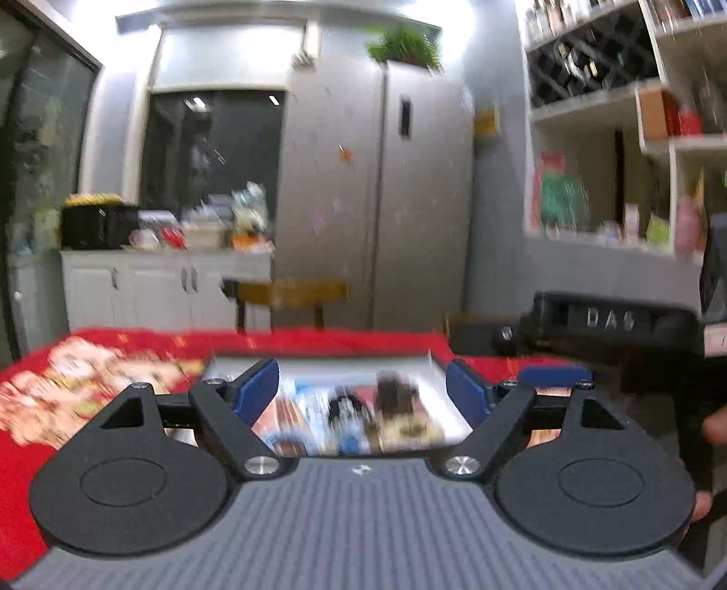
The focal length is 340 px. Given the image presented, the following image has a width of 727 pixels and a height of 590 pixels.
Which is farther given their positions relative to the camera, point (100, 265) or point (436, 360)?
point (100, 265)

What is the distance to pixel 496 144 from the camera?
1.514 meters

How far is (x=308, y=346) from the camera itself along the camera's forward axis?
589 millimetres

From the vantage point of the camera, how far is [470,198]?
164.4cm

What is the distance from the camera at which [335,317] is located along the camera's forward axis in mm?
1587

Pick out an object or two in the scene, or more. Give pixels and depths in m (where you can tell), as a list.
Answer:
- tall grey fridge [409, 204]: 1.571 m
- tray [436, 368]: 0.473 m
- red blanket [41, 459]

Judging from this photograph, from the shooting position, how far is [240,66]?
6.502ft

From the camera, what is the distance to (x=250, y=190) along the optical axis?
201.0cm

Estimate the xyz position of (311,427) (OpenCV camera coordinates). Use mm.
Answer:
(-60, 159, 354)

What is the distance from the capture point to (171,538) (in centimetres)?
3.6

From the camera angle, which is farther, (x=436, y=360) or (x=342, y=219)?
(x=342, y=219)

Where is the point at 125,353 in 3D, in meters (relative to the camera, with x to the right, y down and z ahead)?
(-0.414, 0.117, 0.472)

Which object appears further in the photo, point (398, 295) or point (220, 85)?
point (220, 85)

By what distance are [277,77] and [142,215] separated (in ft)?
4.510

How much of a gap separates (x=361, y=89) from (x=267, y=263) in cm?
105.3

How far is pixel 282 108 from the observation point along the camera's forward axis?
2.161 meters

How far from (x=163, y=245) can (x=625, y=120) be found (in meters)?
2.467

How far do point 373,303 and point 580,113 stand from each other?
4.148ft
